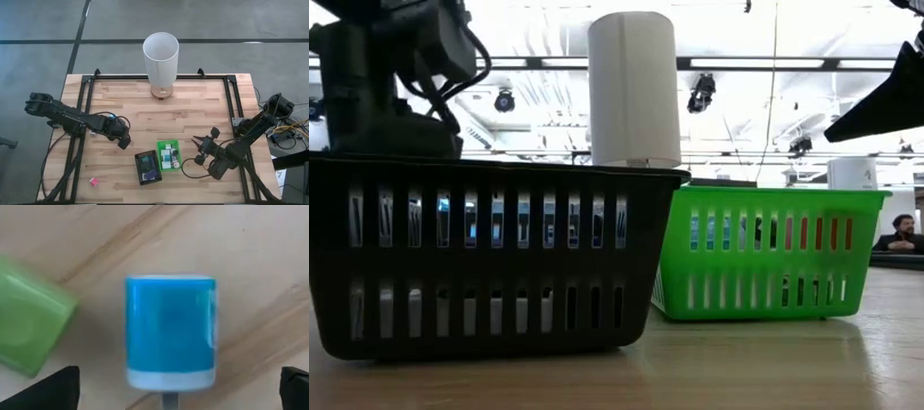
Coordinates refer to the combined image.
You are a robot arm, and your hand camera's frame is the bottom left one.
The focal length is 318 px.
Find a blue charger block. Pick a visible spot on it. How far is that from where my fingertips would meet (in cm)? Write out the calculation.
Where the fingertips would meet: at (180, 379), depth: about 11.0 cm
Blue charger block: at (169, 332), depth: about 9.3 cm
Forward = object depth - fingertip depth = 9.3 - 11.0 = -1.7 cm
Right of the fingertips: about -0.5 cm
Down from the fingertips: about -1.6 cm
Distance = sqrt(forward^2 + right^2 + down^2) = sqrt((-1.7)^2 + (-0.5)^2 + (-1.6)^2) = 2.4 cm
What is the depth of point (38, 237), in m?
0.110
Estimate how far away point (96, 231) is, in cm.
11.2
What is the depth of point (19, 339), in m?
0.088
